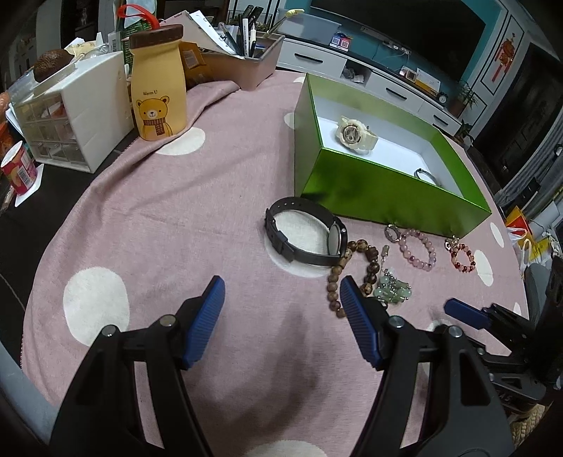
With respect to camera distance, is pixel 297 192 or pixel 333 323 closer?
pixel 333 323

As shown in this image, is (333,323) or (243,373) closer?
(243,373)

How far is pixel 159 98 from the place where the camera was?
0.180 m

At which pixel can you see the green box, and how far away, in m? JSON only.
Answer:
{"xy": [384, 190], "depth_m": 0.179}

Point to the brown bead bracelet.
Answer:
[347, 271]

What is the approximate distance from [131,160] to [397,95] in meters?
2.075

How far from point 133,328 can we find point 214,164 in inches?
6.88

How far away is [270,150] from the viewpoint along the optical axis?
248mm

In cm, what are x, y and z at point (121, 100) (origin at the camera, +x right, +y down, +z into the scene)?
(-19.4, -15.0, 17.6)

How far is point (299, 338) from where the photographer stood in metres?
0.143

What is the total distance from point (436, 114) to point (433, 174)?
2.000 meters

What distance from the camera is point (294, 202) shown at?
0.640 feet

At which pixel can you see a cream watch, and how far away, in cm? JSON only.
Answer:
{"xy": [355, 135], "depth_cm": 27.0}

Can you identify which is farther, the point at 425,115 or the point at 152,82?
the point at 425,115

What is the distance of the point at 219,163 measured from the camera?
218mm

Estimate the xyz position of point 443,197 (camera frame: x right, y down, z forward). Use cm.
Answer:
(16.8, -2.7, 17.8)

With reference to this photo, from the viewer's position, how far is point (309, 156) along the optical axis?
18.0cm

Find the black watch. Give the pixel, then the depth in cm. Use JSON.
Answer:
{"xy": [306, 241], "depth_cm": 19.1}

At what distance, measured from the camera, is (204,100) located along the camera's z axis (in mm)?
263

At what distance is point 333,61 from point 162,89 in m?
1.736

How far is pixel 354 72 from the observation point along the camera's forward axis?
1470 millimetres

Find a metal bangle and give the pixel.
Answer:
(427, 176)

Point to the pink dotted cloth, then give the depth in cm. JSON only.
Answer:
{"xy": [197, 218], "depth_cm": 17.8}
